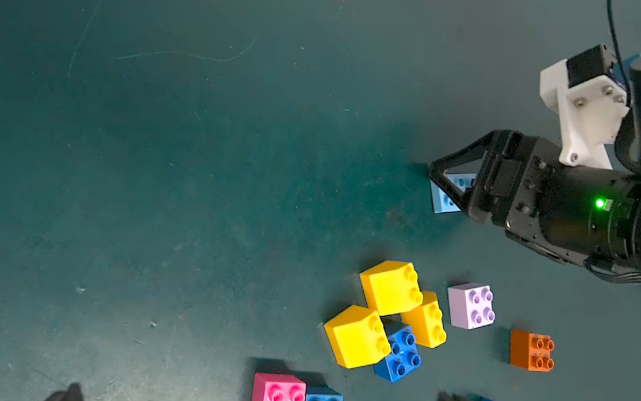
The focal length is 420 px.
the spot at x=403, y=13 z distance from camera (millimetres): 388
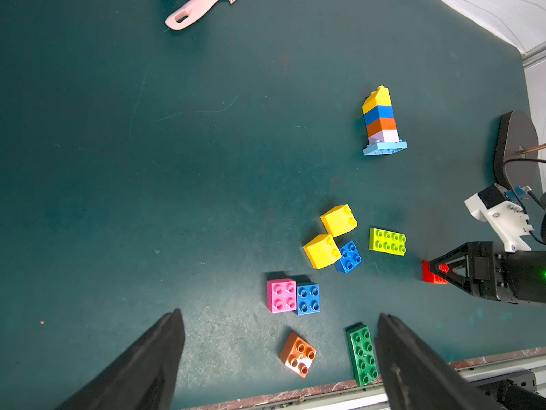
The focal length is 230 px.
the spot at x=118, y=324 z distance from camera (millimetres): 233
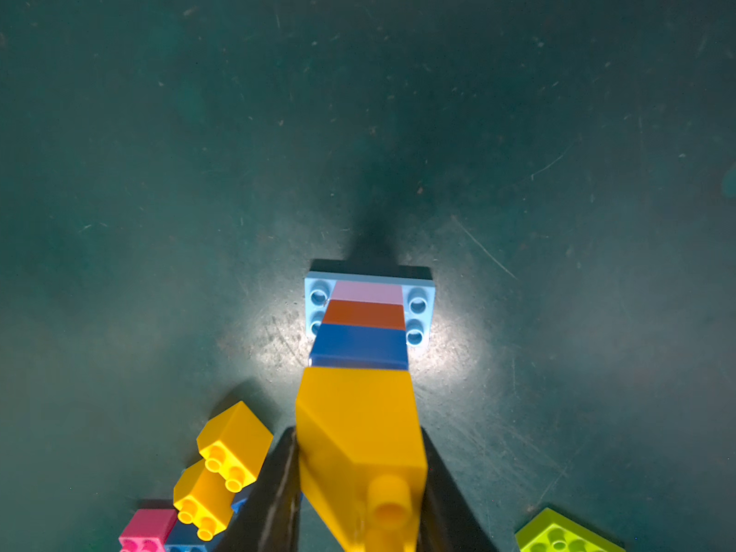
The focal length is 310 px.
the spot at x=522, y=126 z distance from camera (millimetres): 135
